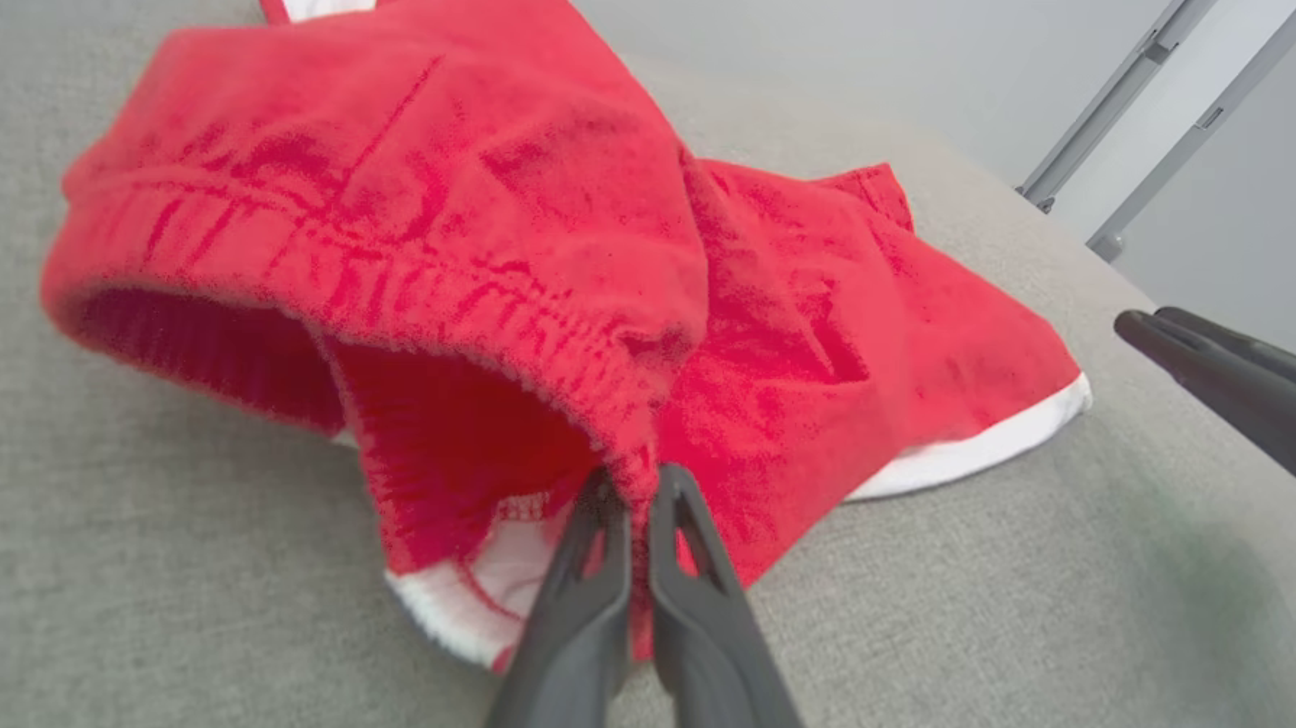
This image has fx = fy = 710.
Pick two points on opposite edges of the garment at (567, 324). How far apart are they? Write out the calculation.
Real size ≈ 15.5 cm
Opposite edges: (207, 28), (810, 524)
Apparent size = sqrt((810 - 207)^2 + (524 - 28)^2) = 781 px
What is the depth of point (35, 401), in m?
0.123
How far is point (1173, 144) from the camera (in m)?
1.011
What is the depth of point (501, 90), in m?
0.111
